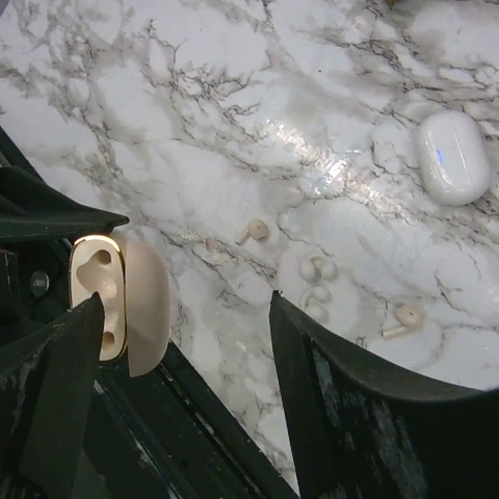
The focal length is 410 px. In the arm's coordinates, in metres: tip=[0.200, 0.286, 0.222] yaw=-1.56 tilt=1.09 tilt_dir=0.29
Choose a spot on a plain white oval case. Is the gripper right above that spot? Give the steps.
Plain white oval case: at (454, 166)
Where the gripper would land: (313, 307)
Gap right in the image ≈ 0.105 m
Gap up in the image ≈ 0.093 m
Image right, in the arm's axes = (cos(yaw), sin(yaw)) = (cos(-1.56), sin(-1.56)) = (0.011, -1.000)
Image up, in the arm's axes = (-sin(yaw), cos(yaw)) = (1.000, 0.011)
Move = gap right × image right + gap up × image up = 0.105 × (0.011, -1.000) + 0.093 × (1.000, 0.011) = (0.094, -0.104) m
New position = tip + move = (0.200, 0.286) + (0.094, -0.104) = (0.294, 0.182) m
Length of the move = √(0.094² + (-0.104)²) = 0.140 m
Lined up (within 0.02 m)? 0.140 ≥ 0.02, so no
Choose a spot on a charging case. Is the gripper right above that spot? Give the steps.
Charging case: at (124, 270)
Where the gripper would land: (313, 307)
Gap right in the image ≈ -0.021 m
Gap up in the image ≈ 0.013 m
Image right, in the arm's axes = (cos(yaw), sin(yaw)) = (cos(-1.56), sin(-1.56)) = (0.011, -1.000)
Image up, in the arm's axes = (-sin(yaw), cos(yaw)) = (1.000, 0.011)
Move = gap right × image right + gap up × image up = -0.021 × (0.011, -1.000) + 0.013 × (1.000, 0.011) = (0.013, 0.021) m
New position = tip + move = (0.200, 0.286) + (0.013, 0.021) = (0.213, 0.307) m
Length of the move = √(0.013² + 0.021²) = 0.025 m
Lined up (within 0.02 m)? 0.025 ≥ 0.02, so no
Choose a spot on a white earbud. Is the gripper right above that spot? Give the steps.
White earbud: at (409, 314)
Where the gripper would land: (313, 307)
Gap right in the image ≈ 0.070 m
Gap up in the image ≈ -0.006 m
Image right, in the arm's axes = (cos(yaw), sin(yaw)) = (cos(-1.56), sin(-1.56)) = (0.011, -1.000)
Image up, in the arm's axes = (-sin(yaw), cos(yaw)) = (1.000, 0.011)
Move = gap right × image right + gap up × image up = 0.070 × (0.011, -1.000) + (-0.006) × (1.000, 0.011) = (-0.005, -0.070) m
New position = tip + move = (0.200, 0.286) + (-0.005, -0.070) = (0.195, 0.216) m
Length of the move = √((-0.005)² + (-0.070)²) = 0.070 m
Lined up (within 0.02 m)? 0.070 ≥ 0.02, so no
